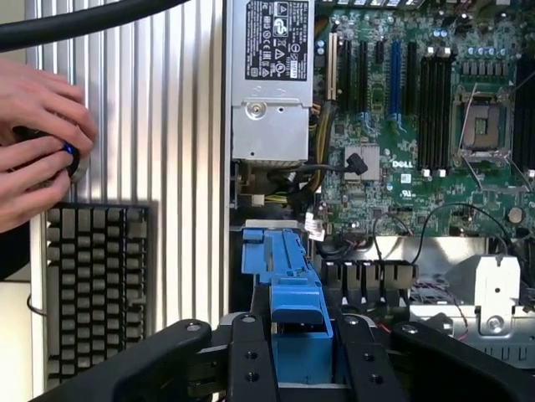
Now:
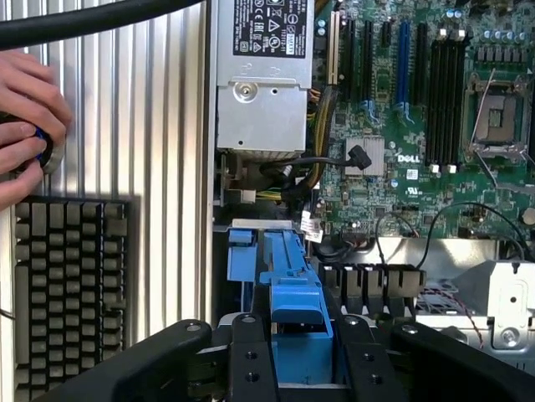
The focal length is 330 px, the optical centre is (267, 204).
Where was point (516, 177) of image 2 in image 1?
[501, 180]
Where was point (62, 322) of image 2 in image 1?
[89, 316]
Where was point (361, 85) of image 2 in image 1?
[358, 98]
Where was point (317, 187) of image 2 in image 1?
[319, 191]
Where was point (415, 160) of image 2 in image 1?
[409, 165]
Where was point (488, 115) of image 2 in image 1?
[474, 123]
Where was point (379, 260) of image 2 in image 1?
[376, 257]
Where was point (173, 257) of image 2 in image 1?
[188, 257]
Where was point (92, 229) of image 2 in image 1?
[116, 231]
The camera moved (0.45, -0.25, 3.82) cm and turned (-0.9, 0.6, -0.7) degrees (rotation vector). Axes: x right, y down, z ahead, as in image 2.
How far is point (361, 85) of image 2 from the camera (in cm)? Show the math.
In image 1: (358, 98)
Lens distortion: small
With the camera's turn undone = (358, 98) rotated by (0.9, -0.6, 0.7) degrees = (356, 94)
Parallax in y = 94 − 85 = 9 px, too small to triangulate
Depth ≈ 37.5 cm
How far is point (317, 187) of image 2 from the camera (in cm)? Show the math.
In image 1: (319, 191)
Lens distortion: small
With the camera's turn undone = (319, 191) rotated by (0.9, -0.6, 0.7) degrees = (316, 186)
Parallax in x = 316 − 317 = -1 px, too small to triangulate
Depth ≈ 33.3 cm
